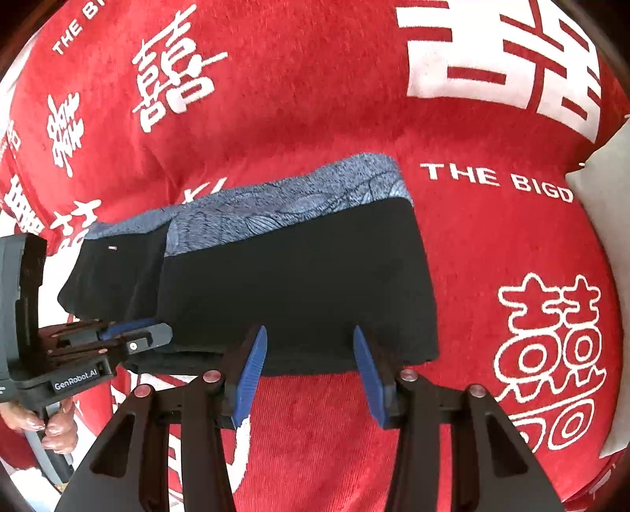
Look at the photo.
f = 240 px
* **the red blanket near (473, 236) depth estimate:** 177 mm
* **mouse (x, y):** not in view
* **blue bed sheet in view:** no
